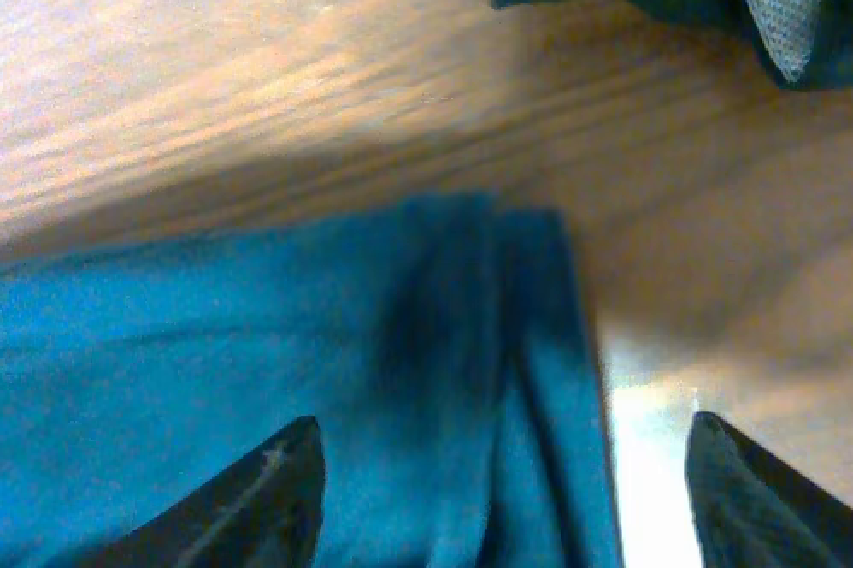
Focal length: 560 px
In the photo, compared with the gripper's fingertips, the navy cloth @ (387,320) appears higher.
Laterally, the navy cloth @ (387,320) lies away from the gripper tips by 1.2 inches to the left.
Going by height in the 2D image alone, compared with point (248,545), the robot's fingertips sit higher.
